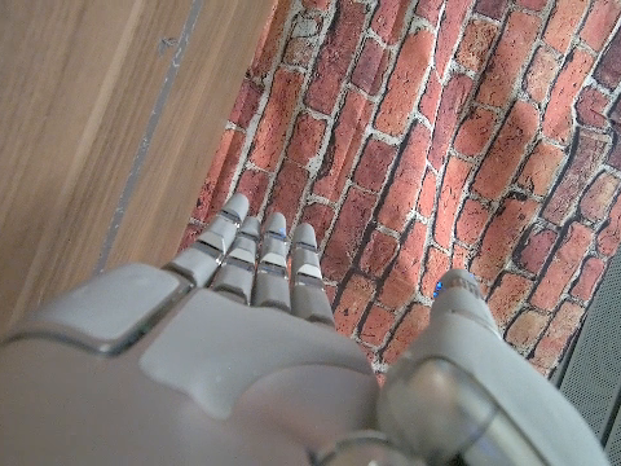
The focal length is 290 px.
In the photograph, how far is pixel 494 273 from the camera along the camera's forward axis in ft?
2.121

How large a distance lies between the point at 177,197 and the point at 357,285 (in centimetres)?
37.8

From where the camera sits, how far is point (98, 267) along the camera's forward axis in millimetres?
271

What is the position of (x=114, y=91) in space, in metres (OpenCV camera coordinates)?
(-0.145, -0.096, 0.209)

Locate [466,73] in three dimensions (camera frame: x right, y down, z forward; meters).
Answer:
(0.315, -0.299, 0.608)

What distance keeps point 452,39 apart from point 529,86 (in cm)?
17.2

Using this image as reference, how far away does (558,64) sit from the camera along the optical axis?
0.597 m

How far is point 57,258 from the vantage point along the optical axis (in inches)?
8.22

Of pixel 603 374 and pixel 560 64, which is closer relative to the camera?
pixel 560 64

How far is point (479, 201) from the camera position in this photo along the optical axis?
634 mm

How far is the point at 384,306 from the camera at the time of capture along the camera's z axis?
609mm

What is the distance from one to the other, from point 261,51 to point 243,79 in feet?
0.193

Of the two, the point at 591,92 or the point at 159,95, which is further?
the point at 591,92

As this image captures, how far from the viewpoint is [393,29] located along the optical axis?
1.785 feet

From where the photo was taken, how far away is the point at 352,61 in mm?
543

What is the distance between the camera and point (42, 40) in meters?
0.144

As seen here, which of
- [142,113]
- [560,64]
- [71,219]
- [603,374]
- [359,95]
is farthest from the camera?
[603,374]

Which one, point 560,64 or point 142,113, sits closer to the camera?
point 142,113

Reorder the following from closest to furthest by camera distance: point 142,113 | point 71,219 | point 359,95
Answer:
point 71,219
point 142,113
point 359,95

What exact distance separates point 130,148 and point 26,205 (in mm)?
104

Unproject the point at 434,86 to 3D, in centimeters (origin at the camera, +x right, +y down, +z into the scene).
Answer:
(23.5, -25.9, 57.0)

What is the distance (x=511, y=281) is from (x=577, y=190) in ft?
0.666

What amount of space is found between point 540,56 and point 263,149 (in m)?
0.564
